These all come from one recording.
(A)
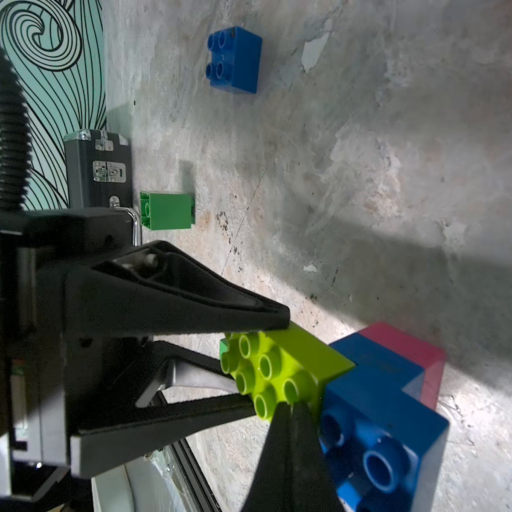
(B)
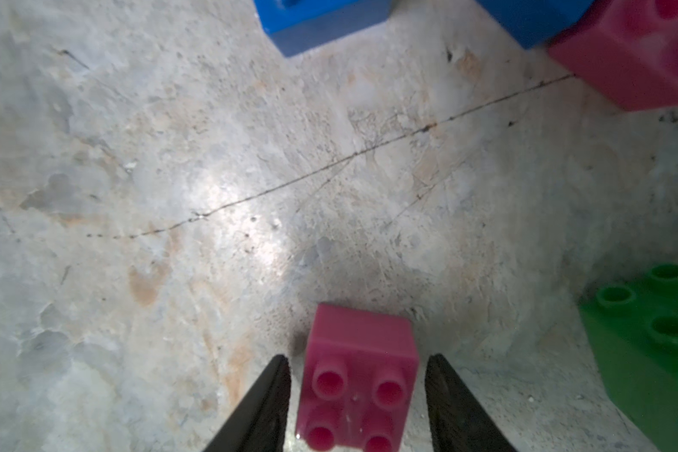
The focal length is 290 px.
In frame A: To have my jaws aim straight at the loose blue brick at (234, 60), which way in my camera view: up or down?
up
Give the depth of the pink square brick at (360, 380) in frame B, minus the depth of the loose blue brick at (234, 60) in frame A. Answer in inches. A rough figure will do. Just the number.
-4
